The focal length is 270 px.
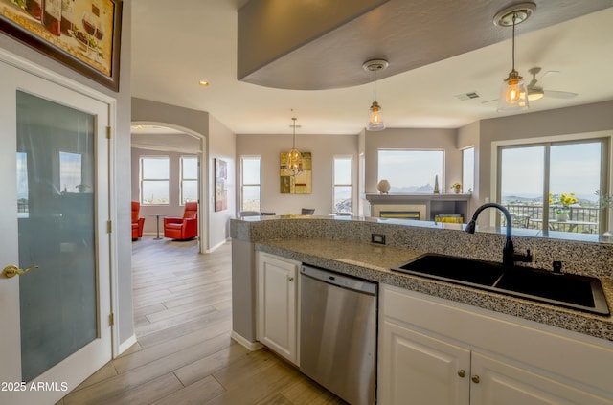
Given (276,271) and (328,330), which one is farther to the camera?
(276,271)

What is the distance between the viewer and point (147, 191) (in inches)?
318

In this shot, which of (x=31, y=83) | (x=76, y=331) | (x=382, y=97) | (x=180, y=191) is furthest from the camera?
(x=180, y=191)

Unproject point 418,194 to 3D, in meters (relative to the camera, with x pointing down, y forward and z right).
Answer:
(-0.17, 6.14, 2.52)

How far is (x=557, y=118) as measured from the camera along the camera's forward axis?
5023 millimetres

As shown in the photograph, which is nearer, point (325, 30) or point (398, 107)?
point (325, 30)

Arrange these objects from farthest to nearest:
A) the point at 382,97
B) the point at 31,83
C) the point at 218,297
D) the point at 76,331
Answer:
the point at 382,97 > the point at 218,297 > the point at 76,331 > the point at 31,83

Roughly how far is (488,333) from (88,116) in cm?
273

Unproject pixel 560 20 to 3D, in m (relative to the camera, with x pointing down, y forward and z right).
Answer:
(-1.08, 1.61, 1.50)

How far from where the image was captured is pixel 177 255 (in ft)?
18.3

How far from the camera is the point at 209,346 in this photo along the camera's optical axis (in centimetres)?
231

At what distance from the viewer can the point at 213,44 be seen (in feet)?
9.64

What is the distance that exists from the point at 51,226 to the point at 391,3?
240cm

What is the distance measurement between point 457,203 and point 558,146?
207cm

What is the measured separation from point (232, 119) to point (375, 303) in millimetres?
5586

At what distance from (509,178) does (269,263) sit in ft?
19.2

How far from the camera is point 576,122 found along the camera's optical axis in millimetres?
4859

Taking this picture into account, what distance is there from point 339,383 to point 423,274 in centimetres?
90

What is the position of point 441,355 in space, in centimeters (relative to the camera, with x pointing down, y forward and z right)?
(71, 125, 62)

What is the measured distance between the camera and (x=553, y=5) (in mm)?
1470

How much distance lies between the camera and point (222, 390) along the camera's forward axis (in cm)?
181

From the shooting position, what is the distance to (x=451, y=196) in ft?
20.3

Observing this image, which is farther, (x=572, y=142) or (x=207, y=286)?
(x=572, y=142)
